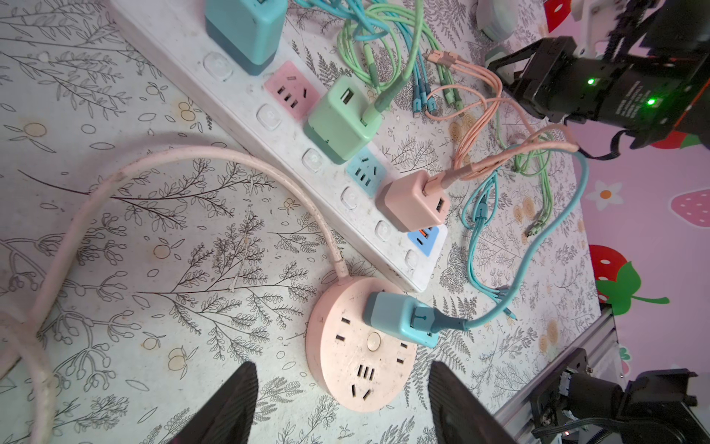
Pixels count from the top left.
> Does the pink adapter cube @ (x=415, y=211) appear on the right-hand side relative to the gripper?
yes
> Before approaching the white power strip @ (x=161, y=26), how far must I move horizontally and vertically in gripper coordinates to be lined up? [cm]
11.0 cm to the left, 12.5 cm up
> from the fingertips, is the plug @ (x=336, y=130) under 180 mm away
yes
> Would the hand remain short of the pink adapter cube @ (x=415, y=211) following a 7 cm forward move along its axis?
yes
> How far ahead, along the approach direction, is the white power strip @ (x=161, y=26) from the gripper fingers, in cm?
approximately 12.9 cm
